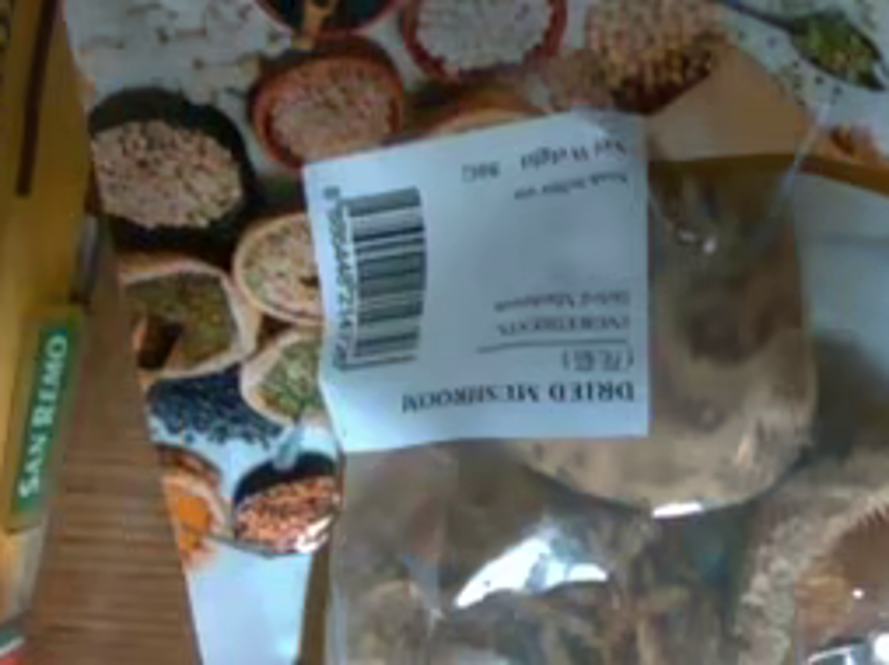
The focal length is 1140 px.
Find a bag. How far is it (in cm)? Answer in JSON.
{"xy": [708, 218], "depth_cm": 14.0}
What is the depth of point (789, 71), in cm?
14.1
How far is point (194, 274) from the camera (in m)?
0.153
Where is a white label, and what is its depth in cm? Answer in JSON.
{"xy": [481, 225], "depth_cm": 14.5}
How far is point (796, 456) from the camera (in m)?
0.143
